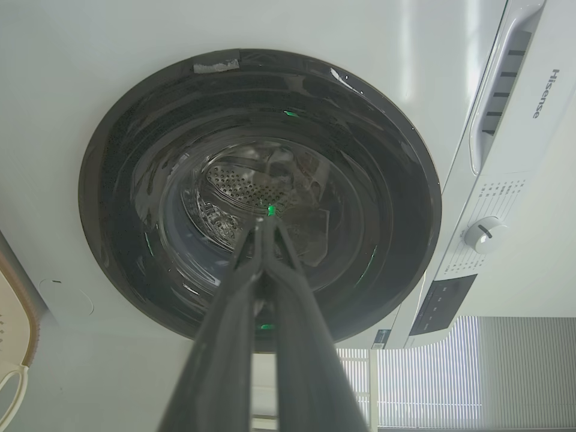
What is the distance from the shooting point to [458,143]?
391 millimetres

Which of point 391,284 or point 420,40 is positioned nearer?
point 420,40

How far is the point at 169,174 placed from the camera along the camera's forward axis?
414 millimetres

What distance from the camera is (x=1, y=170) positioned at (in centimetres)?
42.1

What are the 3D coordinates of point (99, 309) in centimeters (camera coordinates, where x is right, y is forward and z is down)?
(-38.7, 58.3, 19.4)

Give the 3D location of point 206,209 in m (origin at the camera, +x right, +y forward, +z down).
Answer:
(-0.140, 0.495, -0.011)

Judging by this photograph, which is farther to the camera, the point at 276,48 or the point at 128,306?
the point at 128,306

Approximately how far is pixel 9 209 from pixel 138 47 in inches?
14.82

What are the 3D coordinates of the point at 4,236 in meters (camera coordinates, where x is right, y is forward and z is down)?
(-0.518, 0.493, 0.038)

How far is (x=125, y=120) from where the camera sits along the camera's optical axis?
0.34m

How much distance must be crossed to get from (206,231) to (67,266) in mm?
278

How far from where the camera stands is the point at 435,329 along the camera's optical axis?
65.3 centimetres

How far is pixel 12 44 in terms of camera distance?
1.070ft

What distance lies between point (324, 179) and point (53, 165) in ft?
1.34

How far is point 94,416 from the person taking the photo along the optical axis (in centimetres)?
75.7

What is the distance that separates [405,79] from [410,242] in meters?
0.22

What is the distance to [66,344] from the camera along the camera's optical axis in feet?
2.15

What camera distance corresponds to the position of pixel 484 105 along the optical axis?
0.36 meters

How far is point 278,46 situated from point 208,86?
91 mm

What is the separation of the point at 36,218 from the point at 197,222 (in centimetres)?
27.4
